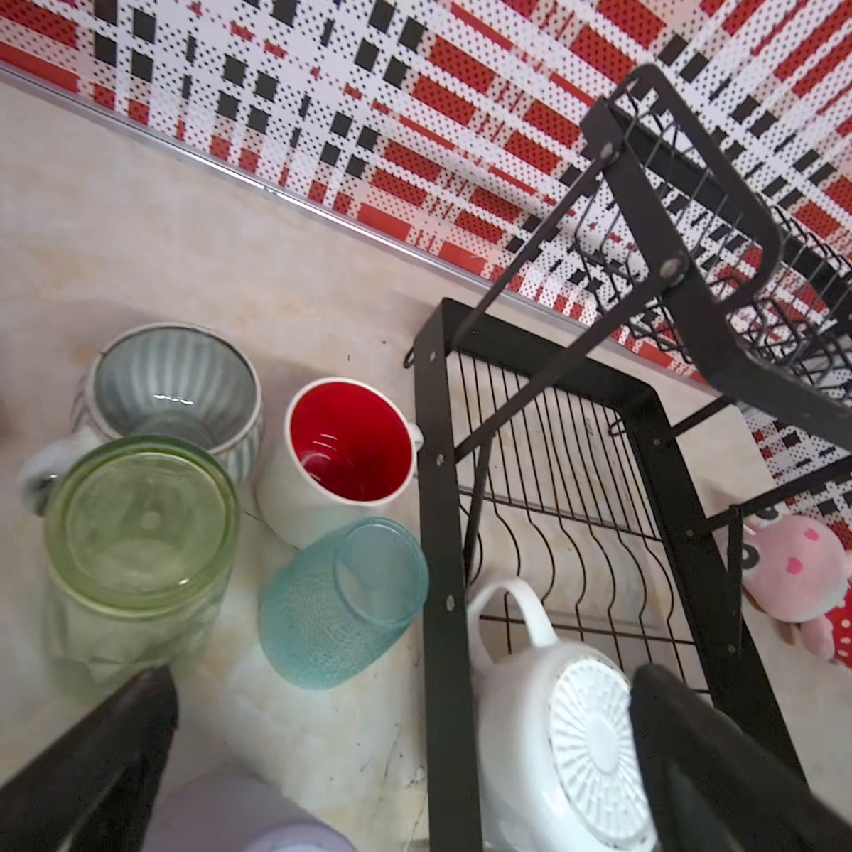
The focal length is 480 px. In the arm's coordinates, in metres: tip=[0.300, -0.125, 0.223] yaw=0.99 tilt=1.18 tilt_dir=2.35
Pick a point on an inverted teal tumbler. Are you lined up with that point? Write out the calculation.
Inverted teal tumbler: pixel (337, 605)
Going straight down, the gripper lands at: (208, 771)
Gap right in the picture ≈ 0.029 m
Gap up in the picture ≈ 0.056 m
Picture right, in the arm's axes = (cos(yaw), sin(yaw)) = (cos(0.99), sin(0.99)) = (0.549, 0.836)
Picture up, in the arm's axes = (-sin(yaw), cos(yaw)) = (-0.836, 0.549)
Move = gap right × picture right + gap up × picture up = 0.029 × (0.549, 0.836) + 0.056 × (-0.836, 0.549) = (-0.031, 0.055) m
New position = tip + move = (0.300, -0.125) + (-0.031, 0.055) = (0.269, -0.070) m
Distance to move = √((-0.031)² + 0.055²) = 0.063 m
Lined up (within 0.02 m)? 0.063 ≥ 0.02, so no
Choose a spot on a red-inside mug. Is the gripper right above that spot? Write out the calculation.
Red-inside mug: pixel (347, 443)
Going straight down, the gripper lands at: (208, 771)
Gap right in the picture ≈ 0.047 m
Gap up in the picture ≈ 0.180 m
Picture right, in the arm's axes = (cos(yaw), sin(yaw)) = (cos(0.99), sin(0.99)) = (0.549, 0.836)
Picture up, in the arm's axes = (-sin(yaw), cos(yaw)) = (-0.836, 0.549)
Move = gap right × picture right + gap up × picture up = 0.047 × (0.549, 0.836) + 0.180 × (-0.836, 0.549) = (-0.125, 0.138) m
New position = tip + move = (0.300, -0.125) + (-0.125, 0.138) = (0.175, 0.013) m
Distance to move = √((-0.125)² + 0.138²) = 0.186 m
Lined up (within 0.02 m)? 0.186 ≥ 0.02, so no
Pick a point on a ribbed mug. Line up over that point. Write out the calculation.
Ribbed mug: pixel (175, 384)
Going straight down, the gripper lands at: (208, 771)
Gap right in the picture ≈ -0.070 m
Gap up in the picture ≈ 0.179 m
Picture right, in the arm's axes = (cos(yaw), sin(yaw)) = (cos(0.99), sin(0.99)) = (0.549, 0.836)
Picture up, in the arm's axes = (-sin(yaw), cos(yaw)) = (-0.836, 0.549)
Move = gap right × picture right + gap up × picture up = -0.070 × (0.549, 0.836) + 0.179 × (-0.836, 0.549) = (-0.188, 0.040) m
New position = tip + move = (0.300, -0.125) + (-0.188, 0.040) = (0.112, -0.085) m
Distance to move = √((-0.188)² + 0.040²) = 0.192 m
Lined up already (within 0.02 m)? 0.192 ≥ 0.02, so no
